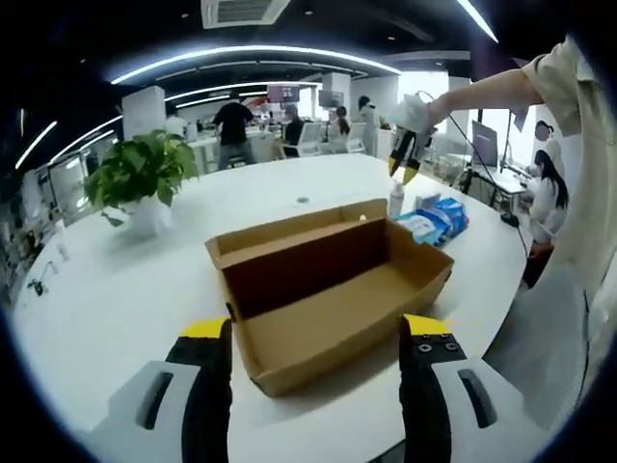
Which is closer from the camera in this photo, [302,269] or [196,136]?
[302,269]

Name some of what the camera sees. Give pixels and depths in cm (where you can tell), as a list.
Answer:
- round white table (125, 289)
- open cardboard shoe box (333, 289): 32.3 cm
- small clear bottle (395, 199)
- potted plant (143, 178)

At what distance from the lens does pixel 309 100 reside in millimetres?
5338

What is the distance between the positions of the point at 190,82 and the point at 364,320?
665.0cm

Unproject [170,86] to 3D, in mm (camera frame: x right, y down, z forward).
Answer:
(-4082, -4012, 3489)

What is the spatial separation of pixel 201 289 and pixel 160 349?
138 millimetres

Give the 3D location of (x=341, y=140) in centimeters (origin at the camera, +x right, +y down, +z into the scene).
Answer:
(41.9, -144.6, 306.4)

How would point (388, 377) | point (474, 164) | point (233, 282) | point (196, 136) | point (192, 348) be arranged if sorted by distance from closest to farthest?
point (192, 348) → point (388, 377) → point (233, 282) → point (474, 164) → point (196, 136)

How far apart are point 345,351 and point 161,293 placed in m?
0.34

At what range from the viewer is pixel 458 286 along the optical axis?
0.31m

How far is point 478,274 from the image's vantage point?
1.077ft

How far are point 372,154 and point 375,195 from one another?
3.37 m

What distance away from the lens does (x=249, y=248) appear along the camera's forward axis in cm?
39.4

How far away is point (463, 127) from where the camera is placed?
327.1 cm

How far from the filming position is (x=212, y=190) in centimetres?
73.4

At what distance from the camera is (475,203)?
659 millimetres

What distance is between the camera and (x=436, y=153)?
12.416 feet

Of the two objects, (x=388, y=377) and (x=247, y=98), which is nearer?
(x=388, y=377)
